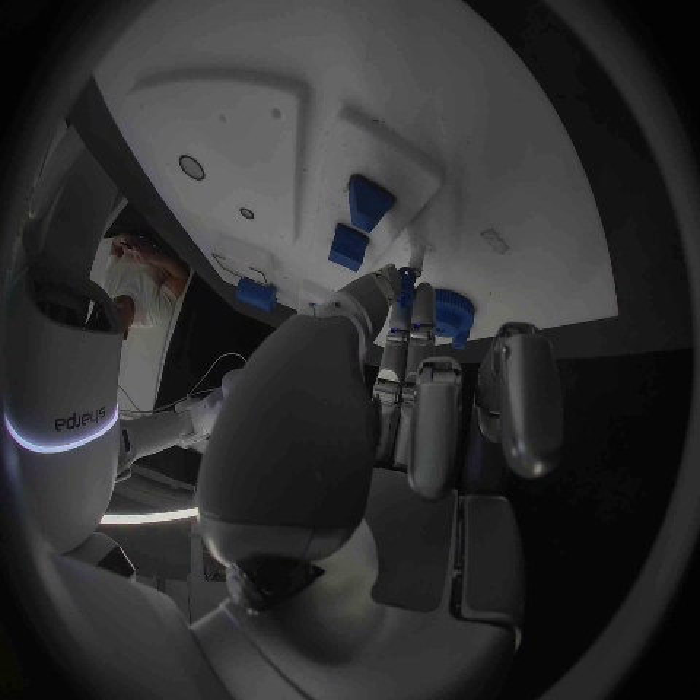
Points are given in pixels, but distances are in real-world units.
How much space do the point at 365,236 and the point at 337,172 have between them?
0.134ft

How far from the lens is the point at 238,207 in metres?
0.116

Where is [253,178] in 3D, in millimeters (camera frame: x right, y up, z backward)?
(-58, 81, -91)

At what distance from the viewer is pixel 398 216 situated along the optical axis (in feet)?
0.305

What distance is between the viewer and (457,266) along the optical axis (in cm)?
12.0

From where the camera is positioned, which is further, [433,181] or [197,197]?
[197,197]

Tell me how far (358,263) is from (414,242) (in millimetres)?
39

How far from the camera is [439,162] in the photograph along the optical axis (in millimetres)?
66

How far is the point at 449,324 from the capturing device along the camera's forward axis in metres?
0.153

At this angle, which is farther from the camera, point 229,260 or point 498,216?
point 229,260

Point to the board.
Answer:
[483, 133]

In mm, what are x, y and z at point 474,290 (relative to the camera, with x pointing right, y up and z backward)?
(95, 37, -134)

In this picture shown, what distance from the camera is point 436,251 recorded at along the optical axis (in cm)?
11.6

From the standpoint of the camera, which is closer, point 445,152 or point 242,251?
point 445,152

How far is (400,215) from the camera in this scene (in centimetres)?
9.2

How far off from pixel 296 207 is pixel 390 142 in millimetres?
72

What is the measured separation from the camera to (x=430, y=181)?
0.228 ft

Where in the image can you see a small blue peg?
(403,290)

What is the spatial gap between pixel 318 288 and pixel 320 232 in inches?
4.01
